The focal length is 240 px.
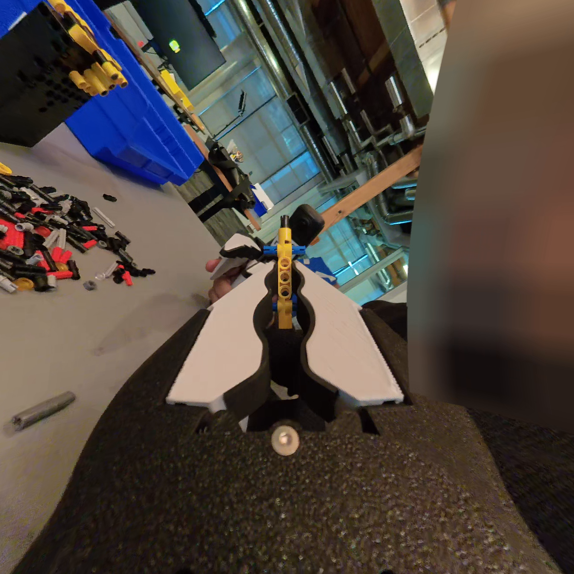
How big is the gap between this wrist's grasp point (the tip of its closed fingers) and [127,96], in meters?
0.31

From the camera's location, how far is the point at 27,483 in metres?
0.10

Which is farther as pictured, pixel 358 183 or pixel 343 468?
pixel 358 183

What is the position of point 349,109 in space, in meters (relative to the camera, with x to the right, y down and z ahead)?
(1.047, -2.989, 4.064)

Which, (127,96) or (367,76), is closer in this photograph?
(127,96)

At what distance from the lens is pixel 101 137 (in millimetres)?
302

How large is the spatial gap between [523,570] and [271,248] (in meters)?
0.14

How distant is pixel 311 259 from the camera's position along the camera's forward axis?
2.48m

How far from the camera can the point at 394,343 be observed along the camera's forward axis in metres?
0.08

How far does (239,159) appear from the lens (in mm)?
2401

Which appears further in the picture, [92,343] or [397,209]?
[397,209]

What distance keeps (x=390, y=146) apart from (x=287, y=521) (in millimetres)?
4541

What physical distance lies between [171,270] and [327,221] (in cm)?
271.7

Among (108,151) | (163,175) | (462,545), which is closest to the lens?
(462,545)

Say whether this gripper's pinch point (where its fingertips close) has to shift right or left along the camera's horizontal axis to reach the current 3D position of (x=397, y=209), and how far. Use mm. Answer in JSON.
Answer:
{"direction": "right", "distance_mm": 1825}

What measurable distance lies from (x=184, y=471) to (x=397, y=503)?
1.58 inches

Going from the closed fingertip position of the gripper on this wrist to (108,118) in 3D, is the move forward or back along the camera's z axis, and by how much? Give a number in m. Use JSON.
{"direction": "forward", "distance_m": 0.142}

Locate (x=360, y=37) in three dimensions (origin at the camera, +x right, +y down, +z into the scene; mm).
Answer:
(1011, -3436, 3316)

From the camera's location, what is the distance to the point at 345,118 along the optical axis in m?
4.01

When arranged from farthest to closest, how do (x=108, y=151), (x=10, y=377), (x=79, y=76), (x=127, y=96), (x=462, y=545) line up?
(x=108, y=151)
(x=127, y=96)
(x=79, y=76)
(x=10, y=377)
(x=462, y=545)

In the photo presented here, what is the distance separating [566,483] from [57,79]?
0.45 metres

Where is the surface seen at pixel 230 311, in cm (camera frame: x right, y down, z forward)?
(-2.2, 1.0, 9.4)

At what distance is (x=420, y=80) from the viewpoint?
6.909 ft

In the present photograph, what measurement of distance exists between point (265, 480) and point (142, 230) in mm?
344

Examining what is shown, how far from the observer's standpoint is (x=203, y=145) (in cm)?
150.5

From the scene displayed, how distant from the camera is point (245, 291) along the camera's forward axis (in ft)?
0.35

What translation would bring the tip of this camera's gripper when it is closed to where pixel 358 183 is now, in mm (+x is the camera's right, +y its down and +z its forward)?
(1221, -1753, 3956)
